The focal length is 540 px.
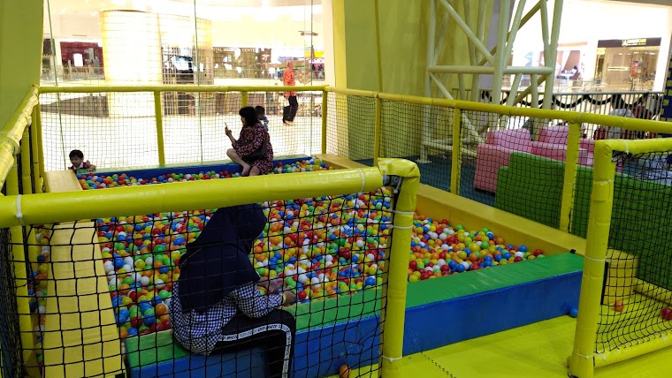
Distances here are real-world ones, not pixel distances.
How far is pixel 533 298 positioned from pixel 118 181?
4584mm

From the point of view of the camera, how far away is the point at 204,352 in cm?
220

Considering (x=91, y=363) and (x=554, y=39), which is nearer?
(x=91, y=363)

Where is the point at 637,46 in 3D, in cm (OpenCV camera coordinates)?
(819, -389, 1481)

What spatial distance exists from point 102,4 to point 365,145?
4.16 metres

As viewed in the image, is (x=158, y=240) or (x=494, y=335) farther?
(x=158, y=240)

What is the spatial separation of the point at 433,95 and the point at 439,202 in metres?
4.22

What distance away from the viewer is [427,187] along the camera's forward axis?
5596 mm

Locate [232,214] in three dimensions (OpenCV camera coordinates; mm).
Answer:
(-405, 99, 2121)

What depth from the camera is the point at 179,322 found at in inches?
87.4

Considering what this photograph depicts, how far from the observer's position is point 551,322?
3.23 metres

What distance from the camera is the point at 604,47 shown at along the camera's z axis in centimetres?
1489

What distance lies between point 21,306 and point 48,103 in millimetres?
5239

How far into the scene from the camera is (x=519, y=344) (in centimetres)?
294

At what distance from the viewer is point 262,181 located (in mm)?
1640

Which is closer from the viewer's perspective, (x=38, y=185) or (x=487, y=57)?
(x=38, y=185)

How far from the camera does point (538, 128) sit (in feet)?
25.2

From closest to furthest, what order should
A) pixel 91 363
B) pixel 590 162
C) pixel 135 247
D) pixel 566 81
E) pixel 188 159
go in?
pixel 91 363 → pixel 135 247 → pixel 590 162 → pixel 188 159 → pixel 566 81

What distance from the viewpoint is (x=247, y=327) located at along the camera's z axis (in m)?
2.20

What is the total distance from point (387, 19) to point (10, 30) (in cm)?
539

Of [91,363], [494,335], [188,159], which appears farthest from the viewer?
[188,159]

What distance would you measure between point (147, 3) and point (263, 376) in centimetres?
663

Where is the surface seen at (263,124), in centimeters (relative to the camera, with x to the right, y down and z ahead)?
(-87, -77, 647)
